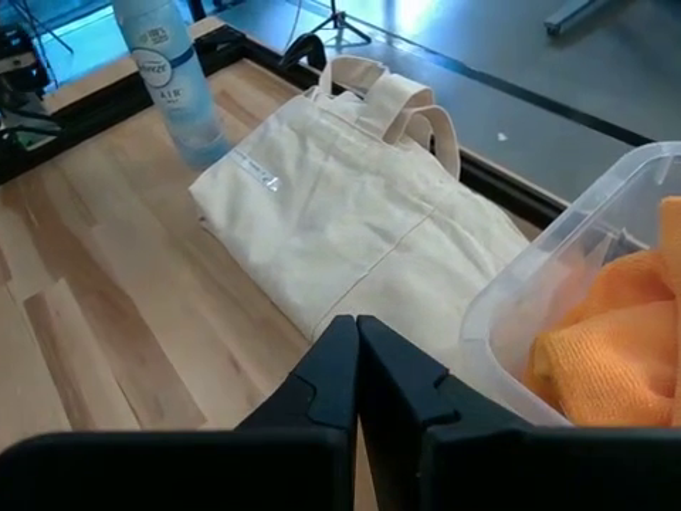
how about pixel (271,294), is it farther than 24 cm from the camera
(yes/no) Yes
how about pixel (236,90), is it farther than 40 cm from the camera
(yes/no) Yes
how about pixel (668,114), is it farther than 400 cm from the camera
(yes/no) No
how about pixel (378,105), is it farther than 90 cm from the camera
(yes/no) No
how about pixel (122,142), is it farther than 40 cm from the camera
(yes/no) Yes
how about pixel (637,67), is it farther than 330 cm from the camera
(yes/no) No
